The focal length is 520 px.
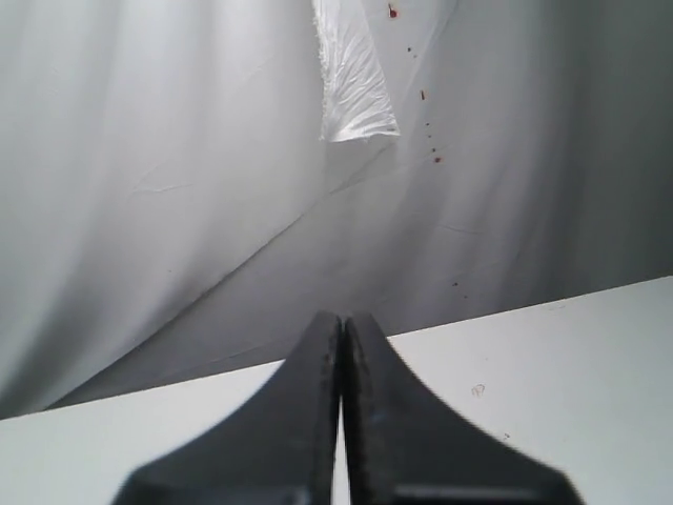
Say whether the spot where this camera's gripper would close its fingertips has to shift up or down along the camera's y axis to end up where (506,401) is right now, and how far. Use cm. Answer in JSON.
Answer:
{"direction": "down", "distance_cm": 14.3}

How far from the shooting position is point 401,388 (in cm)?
8.2

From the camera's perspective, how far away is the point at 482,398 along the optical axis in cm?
55.8

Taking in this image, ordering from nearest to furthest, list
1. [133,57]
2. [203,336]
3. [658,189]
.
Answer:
[133,57]
[658,189]
[203,336]

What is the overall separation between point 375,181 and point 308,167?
0.120 m

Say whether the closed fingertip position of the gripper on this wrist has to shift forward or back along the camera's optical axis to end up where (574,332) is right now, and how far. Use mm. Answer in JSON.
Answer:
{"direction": "forward", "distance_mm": 489}

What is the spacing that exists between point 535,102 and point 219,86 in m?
0.510

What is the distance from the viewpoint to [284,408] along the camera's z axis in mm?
75

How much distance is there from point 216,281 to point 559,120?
0.665 m

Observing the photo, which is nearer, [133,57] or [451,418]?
[451,418]

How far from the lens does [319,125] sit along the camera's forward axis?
854mm

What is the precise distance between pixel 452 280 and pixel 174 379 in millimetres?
598

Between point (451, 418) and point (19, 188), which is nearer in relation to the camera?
point (451, 418)

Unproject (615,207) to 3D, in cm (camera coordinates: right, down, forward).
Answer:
(49.3, -4.3, 92.1)

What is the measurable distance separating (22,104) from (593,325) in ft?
2.836

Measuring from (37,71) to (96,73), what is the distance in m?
0.086

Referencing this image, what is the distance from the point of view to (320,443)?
0.211 feet

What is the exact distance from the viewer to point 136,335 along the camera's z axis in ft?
3.308

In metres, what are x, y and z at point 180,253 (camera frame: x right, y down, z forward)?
(-0.281, 0.037, 0.940)

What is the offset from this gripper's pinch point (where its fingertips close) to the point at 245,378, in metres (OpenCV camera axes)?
(-0.125, 0.165, 0.590)

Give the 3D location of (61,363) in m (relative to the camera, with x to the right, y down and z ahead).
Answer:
(-0.539, 0.258, 1.029)

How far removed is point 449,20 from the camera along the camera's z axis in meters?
0.800

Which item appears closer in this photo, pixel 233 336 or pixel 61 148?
pixel 61 148

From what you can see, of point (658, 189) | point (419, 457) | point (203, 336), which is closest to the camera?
point (419, 457)

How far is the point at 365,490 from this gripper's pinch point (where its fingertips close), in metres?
0.056

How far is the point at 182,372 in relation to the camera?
106.3 cm

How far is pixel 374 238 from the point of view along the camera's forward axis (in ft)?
3.118
